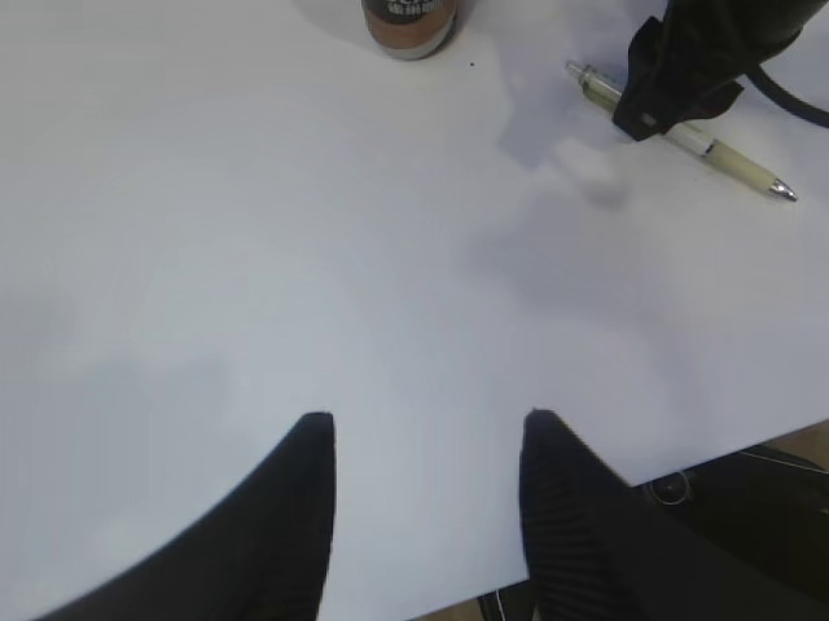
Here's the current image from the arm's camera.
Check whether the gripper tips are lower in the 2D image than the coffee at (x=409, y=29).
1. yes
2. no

1

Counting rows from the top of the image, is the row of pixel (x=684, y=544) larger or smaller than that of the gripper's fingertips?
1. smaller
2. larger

2

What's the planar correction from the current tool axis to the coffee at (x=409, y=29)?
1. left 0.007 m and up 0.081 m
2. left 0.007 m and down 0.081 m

1

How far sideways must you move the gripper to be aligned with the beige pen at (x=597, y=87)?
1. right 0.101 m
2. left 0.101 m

1

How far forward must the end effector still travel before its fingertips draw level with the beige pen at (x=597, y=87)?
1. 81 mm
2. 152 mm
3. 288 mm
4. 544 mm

3

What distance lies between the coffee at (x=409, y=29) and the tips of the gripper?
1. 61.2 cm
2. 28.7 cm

2

